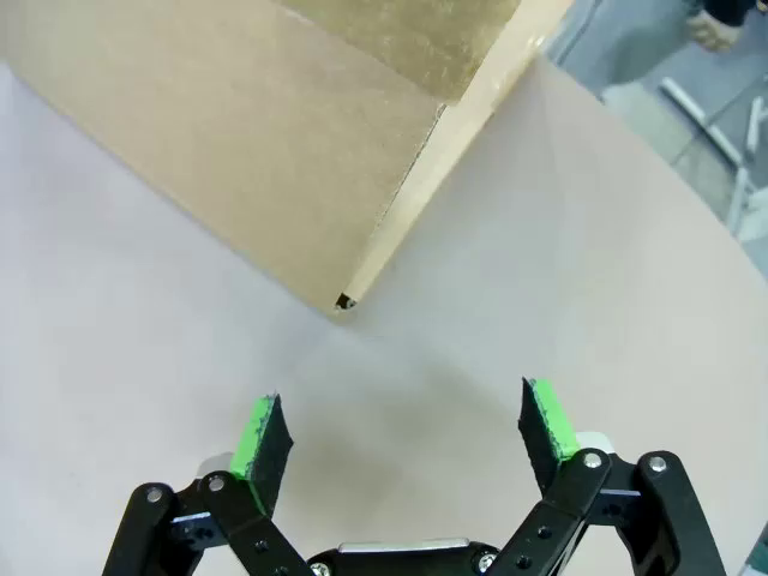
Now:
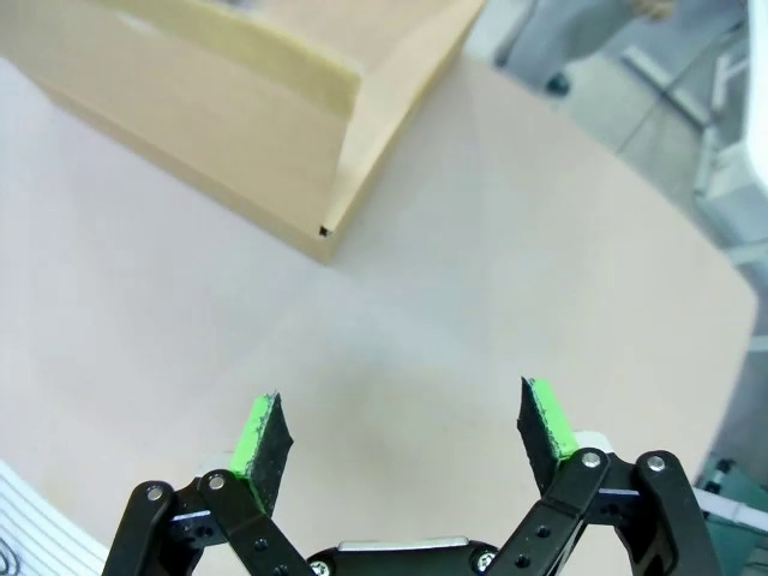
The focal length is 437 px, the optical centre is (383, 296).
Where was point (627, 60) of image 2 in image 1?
[666, 92]
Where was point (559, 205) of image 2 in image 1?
[646, 261]
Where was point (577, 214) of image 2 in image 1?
[664, 273]
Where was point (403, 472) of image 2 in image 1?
out of view
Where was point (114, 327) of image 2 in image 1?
[53, 373]
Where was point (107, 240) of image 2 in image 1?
[51, 256]
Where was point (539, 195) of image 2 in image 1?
[624, 245]
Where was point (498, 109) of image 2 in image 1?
[579, 127]
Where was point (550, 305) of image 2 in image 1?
[624, 391]
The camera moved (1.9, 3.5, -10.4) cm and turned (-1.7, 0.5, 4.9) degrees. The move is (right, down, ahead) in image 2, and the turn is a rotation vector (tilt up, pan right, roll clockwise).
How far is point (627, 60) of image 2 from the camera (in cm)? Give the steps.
In image 1: (666, 92)
Lens distortion: too large to triangulate
Depth ≈ 138.0 cm
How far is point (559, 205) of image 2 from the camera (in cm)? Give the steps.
In image 1: (646, 261)
Lens distortion: too large to triangulate
Depth ≈ 38.2 cm
